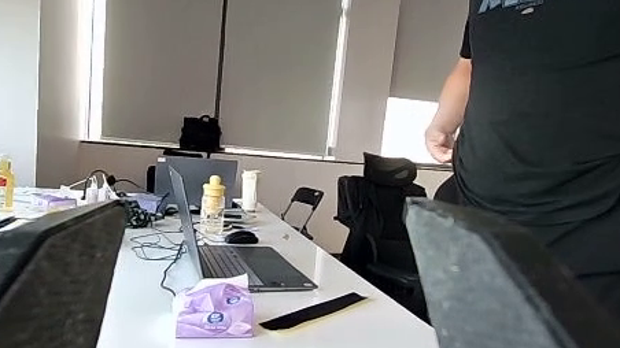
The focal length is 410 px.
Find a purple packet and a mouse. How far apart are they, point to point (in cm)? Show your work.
Purple packet: at (214, 308), depth ≈ 62.7 cm
Mouse: at (239, 236), depth ≈ 121.8 cm
Difference in the image plane ≈ 4.3 cm
Depth difference = 121.8 - 62.7 = 59.1 cm
Distance = sqrt(difference in the image plane^2 + depth difference^2) = sqrt(4.3^2 + 59.1^2) = 59.3 cm
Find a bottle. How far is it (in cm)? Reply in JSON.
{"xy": [4, 178], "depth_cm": 135.7}
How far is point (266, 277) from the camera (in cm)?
90.8
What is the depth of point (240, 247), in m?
1.147
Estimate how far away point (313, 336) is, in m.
0.662
